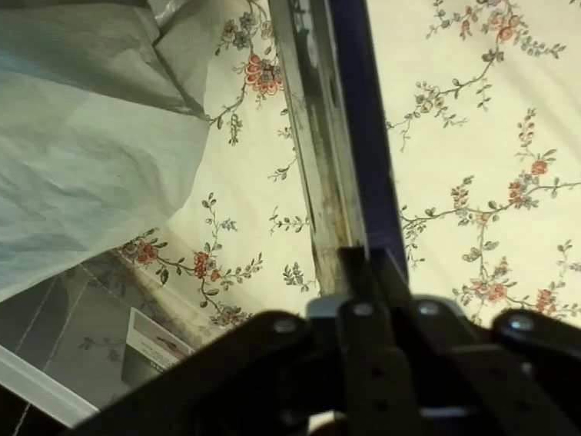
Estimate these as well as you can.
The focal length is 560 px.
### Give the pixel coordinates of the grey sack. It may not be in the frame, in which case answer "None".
<1, 145>

